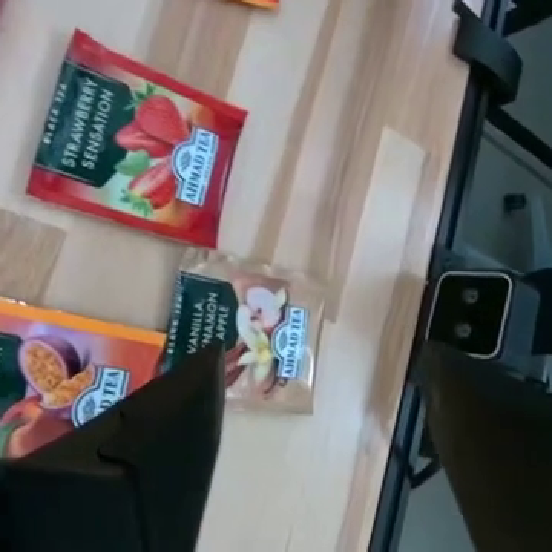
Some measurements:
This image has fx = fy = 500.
- the red strawberry sachet at pixel x=141, y=135 real width (millimetres): 72
